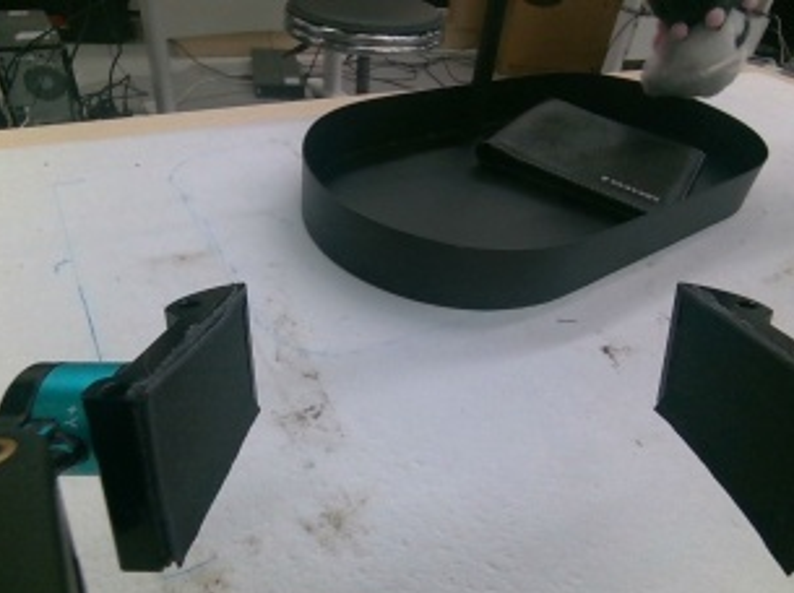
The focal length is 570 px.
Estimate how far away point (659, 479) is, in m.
0.180
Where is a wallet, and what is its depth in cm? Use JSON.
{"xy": [587, 157], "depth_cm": 33.1}
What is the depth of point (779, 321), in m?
0.257
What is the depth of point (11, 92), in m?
1.314
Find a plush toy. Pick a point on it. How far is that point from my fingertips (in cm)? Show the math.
Where the fingertips would meet: at (457, 349), depth ≈ 11.4 cm
Plush toy: at (693, 66), depth ≈ 35.3 cm
Ahead = object depth - fingertip depth = 35.3 - 11.4 = 23.9 cm
Right of the fingertips ≈ 17.0 cm
Down from the fingertips ≈ -16.3 cm
Distance = √(ahead² + right² + down²) = √(23.9² + 17.0² + (-16.3)²) = 33.6 cm
